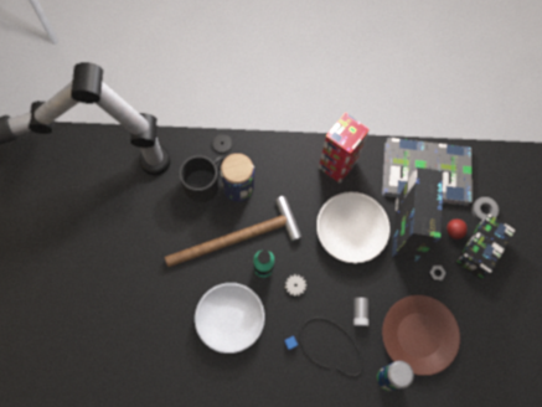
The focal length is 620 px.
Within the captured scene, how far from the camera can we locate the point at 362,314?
4.696 feet

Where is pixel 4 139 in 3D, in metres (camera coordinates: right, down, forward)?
(-0.618, -0.149, 1.468)

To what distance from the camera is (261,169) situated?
1578 mm

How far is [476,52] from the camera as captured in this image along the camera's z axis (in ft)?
8.143

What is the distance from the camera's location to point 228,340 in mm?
1431

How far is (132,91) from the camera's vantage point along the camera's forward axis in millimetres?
2384

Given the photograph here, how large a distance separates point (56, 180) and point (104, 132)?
0.169 metres

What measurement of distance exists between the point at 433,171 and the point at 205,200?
1.807 ft

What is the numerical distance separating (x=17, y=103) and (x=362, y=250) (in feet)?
4.990

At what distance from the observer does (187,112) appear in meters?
2.361

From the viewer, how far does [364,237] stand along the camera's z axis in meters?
1.521

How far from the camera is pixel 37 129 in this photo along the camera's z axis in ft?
4.862

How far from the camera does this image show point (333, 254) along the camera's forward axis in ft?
4.805

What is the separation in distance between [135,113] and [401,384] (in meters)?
0.789

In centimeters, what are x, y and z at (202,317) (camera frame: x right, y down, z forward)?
(-15.4, 25.7, 143.6)

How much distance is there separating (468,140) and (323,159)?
40.7 centimetres

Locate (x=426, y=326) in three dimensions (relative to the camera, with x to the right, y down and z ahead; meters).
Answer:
(0.362, 0.288, 1.454)
